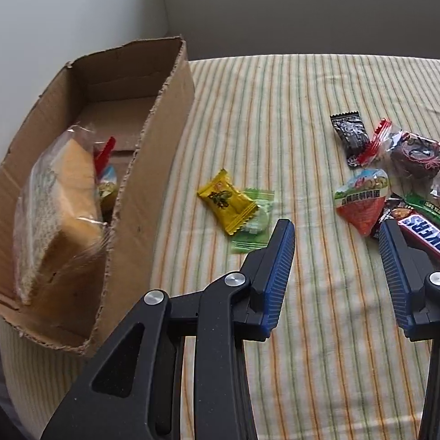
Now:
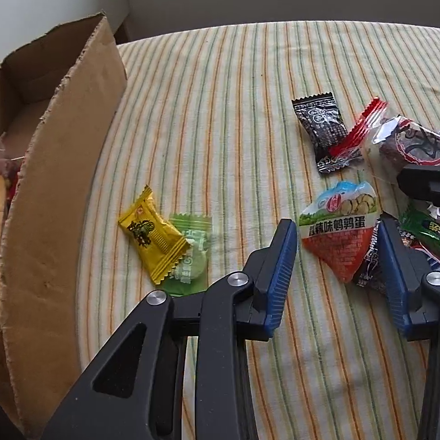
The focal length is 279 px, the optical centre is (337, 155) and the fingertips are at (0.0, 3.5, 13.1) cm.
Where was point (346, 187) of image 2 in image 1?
[367, 173]
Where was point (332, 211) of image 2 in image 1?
[358, 187]
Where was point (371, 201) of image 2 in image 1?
[385, 180]
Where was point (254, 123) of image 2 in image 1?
[301, 130]
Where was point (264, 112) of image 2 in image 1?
[309, 123]
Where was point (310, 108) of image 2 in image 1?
[343, 122]
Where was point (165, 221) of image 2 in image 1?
[239, 192]
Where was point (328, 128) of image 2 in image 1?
[355, 136]
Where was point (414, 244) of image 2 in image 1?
[413, 211]
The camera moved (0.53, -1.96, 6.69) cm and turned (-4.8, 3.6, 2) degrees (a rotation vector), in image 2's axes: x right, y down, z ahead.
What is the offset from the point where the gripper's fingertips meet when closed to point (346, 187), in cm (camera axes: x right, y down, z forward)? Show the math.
In image 1: (367, 173)
Lens distortion: small
Corrected for the turn = (367, 173) rotated by (4.8, -3.6, -2) degrees = (350, 149)
Disparity in y = 149 - 187 = -38 px
Pixels from centre = 149 - 155 = -6 px
Depth = (focal length × move down - pixels from centre × move ahead) / disparity = (279 × (-1.96) - (-6) × 6.69) / (-38) = (-546.84 - (-40.14)) / (-38) = -506.7 / (-38) = 13.3 cm
Right of the camera = (x - centre x) × depth / focal length = (346 - 337) × 13.3 / 279 = 0.4 cm
Down from the camera = (y - centre y) × depth / focal length = (187 - 155) × 13.3 / 279 = 1.5 cm
Offset = (right, down, depth) - fingertips = (0.4, 1.5, 13.3) - (0.0, 3.5, 13.1) = (0.4, -2.0, 0.2) cm
Between the fingers? maybe
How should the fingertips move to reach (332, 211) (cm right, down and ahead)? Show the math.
In image 1: (358, 187)
Lens distortion: small
Corrected for the turn = (358, 187) rotated by (4.8, -3.6, -2) degrees = (341, 163)
Disparity in y = 163 - 211 = -48 px
Pixels from centre = 163 - 155 = 8 px
Depth = (focal length × move down - pixels from centre × move ahead) / disparity = (279 × (-1.96) - 8 × 6.69) / (-48) = (-546.84 - 53.52) / (-48) = -600.36 / (-48) = 12.5 cm
Right of the camera = (x - centre x) × depth / focal length = (332 - 337) × 12.5 / 279 = -0.2 cm
Down from the camera = (y - centre y) × depth / focal length = (211 - 155) × 12.5 / 279 = 2.5 cm
Offset = (right, down, depth) - fingertips = (-0.2, 2.5, 12.5) - (0.0, 3.5, 13.1) = (-0.2, -1.0, -0.6) cm
Between the fingers? maybe
